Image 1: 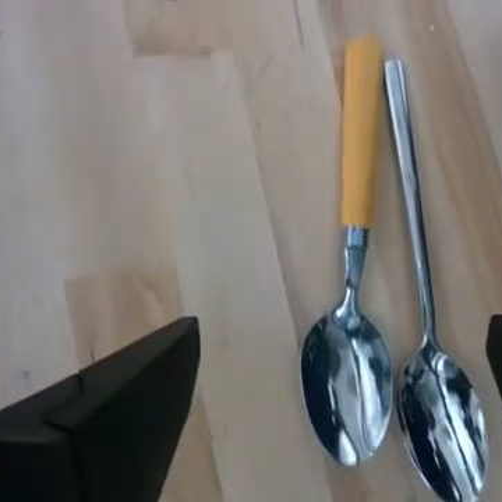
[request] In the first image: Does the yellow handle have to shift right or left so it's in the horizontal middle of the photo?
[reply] left
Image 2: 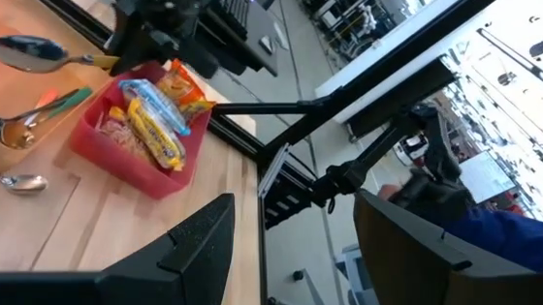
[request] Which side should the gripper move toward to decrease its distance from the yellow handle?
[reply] left
